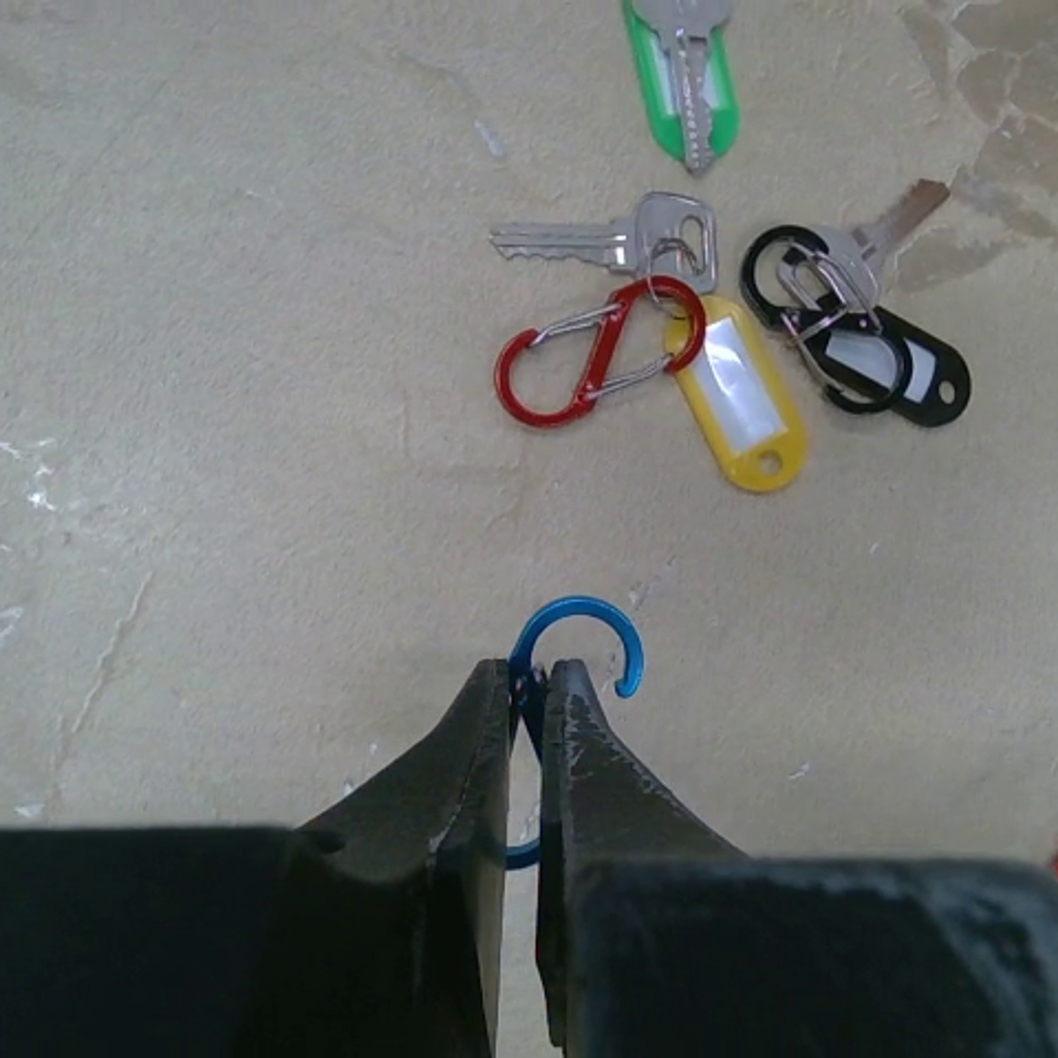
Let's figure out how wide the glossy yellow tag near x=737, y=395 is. about 0.9 inches
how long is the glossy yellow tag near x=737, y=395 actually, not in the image about 1.6 inches
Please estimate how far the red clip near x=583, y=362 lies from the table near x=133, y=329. about 3.8 inches
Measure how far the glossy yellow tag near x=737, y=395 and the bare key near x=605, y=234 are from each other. about 1.9 inches
